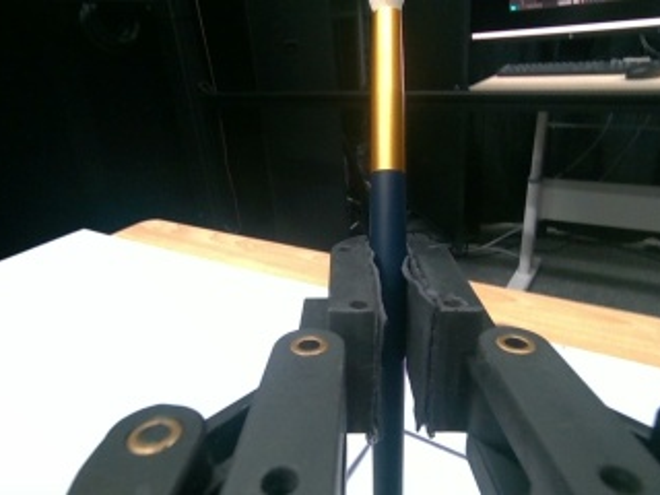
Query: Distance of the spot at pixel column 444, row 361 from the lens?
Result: ~7.6cm
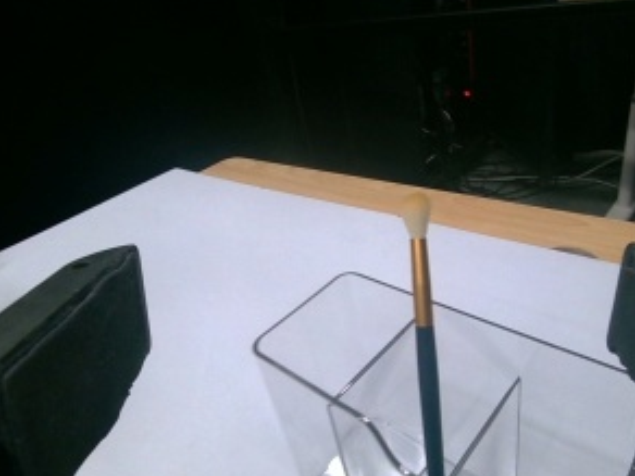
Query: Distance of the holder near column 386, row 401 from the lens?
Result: ~19.4cm
